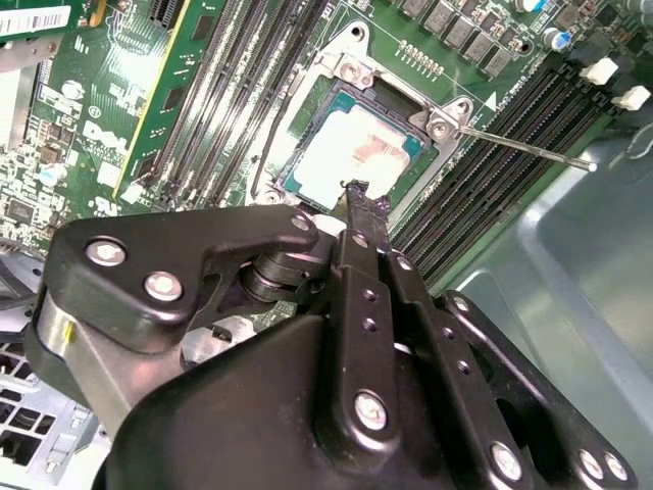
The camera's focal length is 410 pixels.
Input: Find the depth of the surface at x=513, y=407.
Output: 9.8 cm
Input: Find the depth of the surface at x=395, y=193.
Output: 20.0 cm
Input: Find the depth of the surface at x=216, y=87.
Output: 17.0 cm
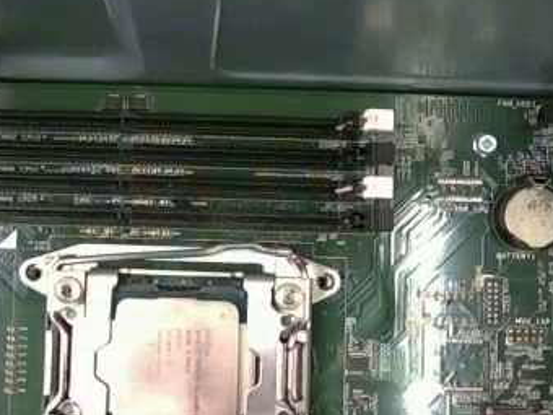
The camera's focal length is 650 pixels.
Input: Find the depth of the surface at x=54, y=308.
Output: 19.4 cm
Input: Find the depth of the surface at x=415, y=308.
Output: 21.5 cm
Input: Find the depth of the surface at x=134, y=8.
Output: 15.6 cm
